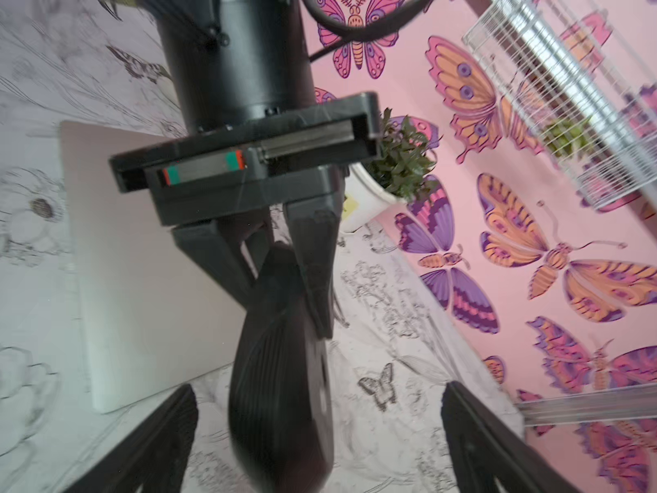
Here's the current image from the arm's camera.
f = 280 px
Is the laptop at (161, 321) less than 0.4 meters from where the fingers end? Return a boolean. True
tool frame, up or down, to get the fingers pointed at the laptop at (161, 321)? Down
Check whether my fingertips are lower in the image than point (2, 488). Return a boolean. False
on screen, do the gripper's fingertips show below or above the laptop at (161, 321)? Below
